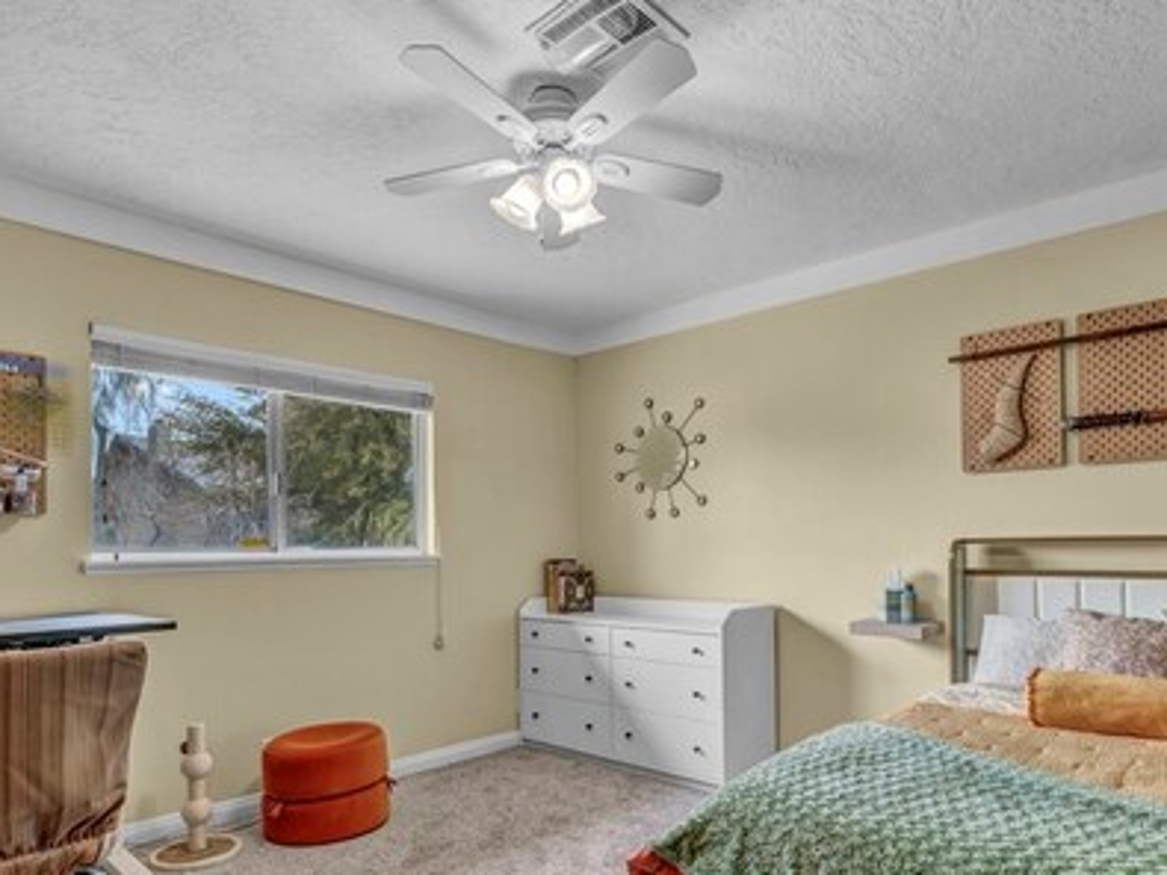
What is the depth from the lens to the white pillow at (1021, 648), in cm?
283.8
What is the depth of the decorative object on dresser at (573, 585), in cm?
453.5
